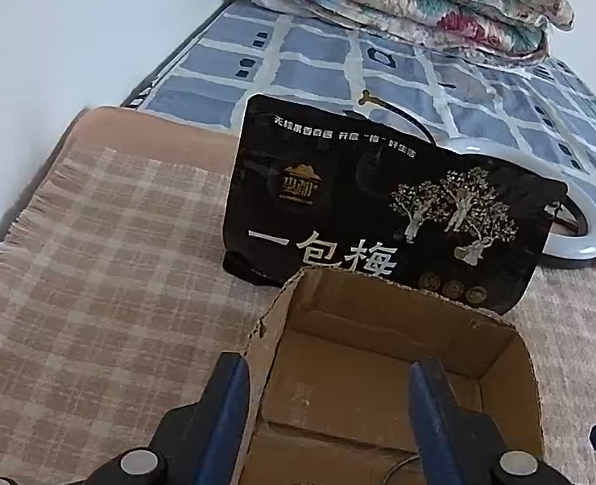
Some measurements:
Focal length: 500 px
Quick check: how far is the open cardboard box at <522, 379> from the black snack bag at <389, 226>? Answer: 14.1 centimetres.
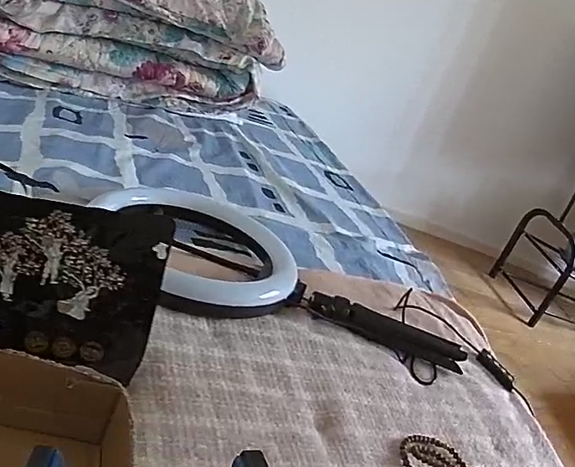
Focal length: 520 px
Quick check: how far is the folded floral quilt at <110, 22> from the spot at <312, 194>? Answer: 53.7 centimetres.
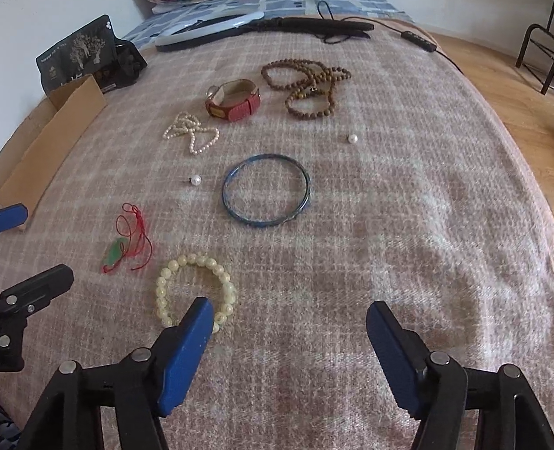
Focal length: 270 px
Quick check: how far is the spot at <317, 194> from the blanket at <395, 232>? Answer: 6.5 centimetres.
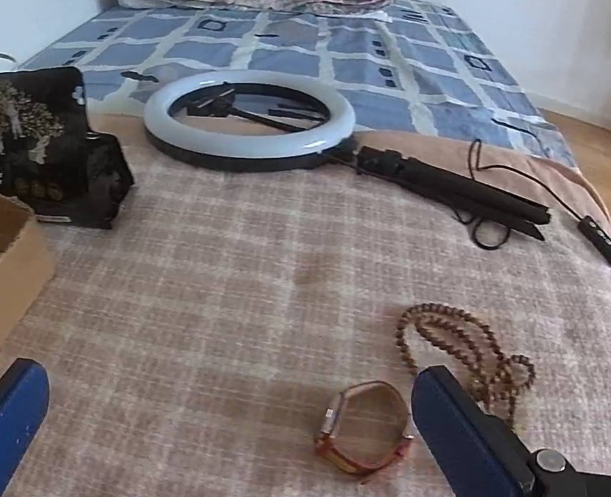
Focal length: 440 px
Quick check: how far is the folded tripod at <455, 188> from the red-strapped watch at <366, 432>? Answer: 26.0 centimetres.
